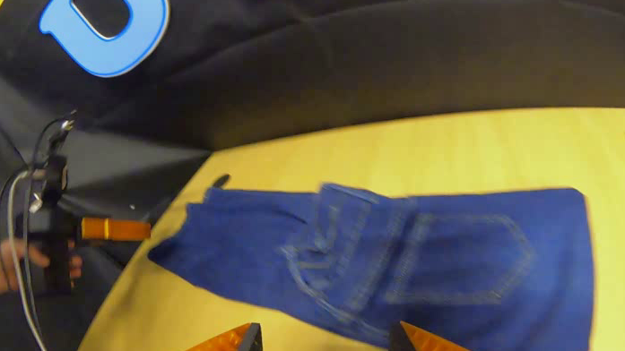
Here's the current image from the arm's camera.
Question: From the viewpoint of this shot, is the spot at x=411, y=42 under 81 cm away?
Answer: Yep.

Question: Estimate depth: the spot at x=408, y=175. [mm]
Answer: 391 mm.

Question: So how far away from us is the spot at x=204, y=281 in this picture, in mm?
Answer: 382 mm.

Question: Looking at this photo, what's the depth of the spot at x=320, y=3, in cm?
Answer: 31.5 cm.

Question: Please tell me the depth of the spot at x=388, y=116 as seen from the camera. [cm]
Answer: 48.3 cm.

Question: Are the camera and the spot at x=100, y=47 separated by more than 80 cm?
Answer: Nope.

